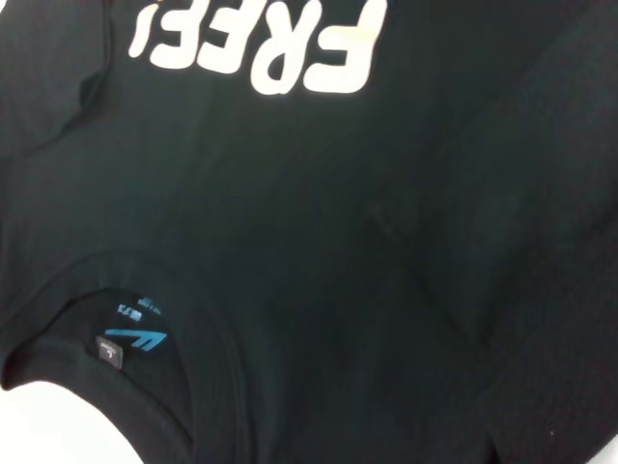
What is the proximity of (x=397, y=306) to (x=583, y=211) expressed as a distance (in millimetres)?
75

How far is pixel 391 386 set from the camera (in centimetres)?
22.2

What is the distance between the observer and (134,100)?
0.35 m

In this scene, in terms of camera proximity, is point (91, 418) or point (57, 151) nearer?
point (91, 418)

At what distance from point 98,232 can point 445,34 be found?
213mm

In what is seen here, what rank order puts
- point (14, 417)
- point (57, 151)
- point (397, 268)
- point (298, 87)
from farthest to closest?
point (57, 151), point (14, 417), point (298, 87), point (397, 268)

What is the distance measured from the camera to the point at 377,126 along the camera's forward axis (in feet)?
0.83

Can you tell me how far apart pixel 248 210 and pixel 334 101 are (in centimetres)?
6.5

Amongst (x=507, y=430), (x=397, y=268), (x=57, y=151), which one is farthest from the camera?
(x=57, y=151)

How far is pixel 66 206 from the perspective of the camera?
35.5 centimetres

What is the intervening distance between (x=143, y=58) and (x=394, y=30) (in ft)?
0.54

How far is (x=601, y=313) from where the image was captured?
19.1cm

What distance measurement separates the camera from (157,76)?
1.118 ft

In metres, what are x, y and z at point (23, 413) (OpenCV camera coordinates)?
(-0.160, 0.098, 0.324)

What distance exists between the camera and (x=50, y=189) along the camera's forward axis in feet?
1.21

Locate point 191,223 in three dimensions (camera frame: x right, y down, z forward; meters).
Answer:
(-0.062, -0.005, 0.297)

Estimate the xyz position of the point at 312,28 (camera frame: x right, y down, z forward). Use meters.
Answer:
(-0.001, -0.100, 0.287)

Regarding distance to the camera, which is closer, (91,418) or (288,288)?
(288,288)

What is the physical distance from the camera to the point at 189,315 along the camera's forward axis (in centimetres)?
28.1

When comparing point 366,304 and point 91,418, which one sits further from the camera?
point 91,418

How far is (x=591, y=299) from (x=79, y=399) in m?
0.25

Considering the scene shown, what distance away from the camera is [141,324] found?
29.8 centimetres
